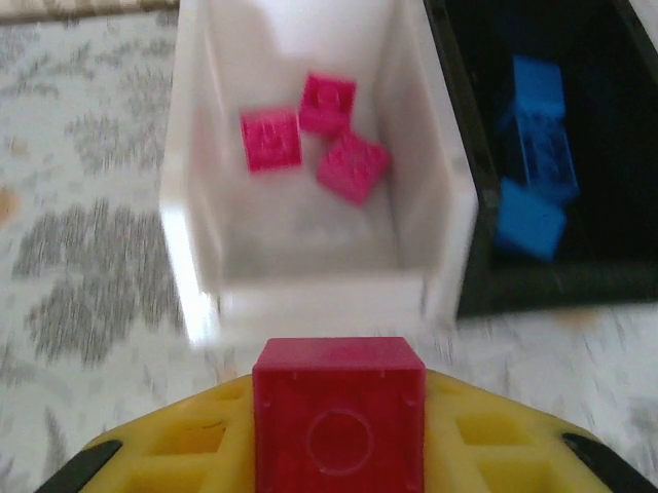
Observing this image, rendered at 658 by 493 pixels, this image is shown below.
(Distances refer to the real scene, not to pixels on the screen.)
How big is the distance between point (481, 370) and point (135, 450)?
18.7cm

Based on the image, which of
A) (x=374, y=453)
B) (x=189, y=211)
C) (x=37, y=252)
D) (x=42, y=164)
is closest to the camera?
(x=374, y=453)

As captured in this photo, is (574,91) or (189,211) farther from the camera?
(574,91)

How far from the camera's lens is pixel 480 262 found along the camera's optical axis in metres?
0.171

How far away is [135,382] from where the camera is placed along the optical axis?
191 millimetres

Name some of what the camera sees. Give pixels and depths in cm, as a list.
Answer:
- glossy magenta brick (339,410): 6.9 cm
- black tray (545,293): 18.2 cm

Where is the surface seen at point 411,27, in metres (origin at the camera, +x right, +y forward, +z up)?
(0.040, 0.200, 0.111)

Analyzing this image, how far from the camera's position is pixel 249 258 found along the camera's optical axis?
8.71 inches

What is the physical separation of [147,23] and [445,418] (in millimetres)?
328

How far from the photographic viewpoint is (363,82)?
25.4cm

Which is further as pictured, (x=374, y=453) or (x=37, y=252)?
(x=37, y=252)

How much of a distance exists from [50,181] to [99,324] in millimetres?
94

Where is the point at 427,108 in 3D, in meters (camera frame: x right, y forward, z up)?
(0.044, 0.186, 0.065)

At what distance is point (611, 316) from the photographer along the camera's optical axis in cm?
23.0

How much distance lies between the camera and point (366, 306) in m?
0.181

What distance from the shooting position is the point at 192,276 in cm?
15.6

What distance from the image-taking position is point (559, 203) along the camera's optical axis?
0.235 metres

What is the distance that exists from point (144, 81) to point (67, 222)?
0.109 meters
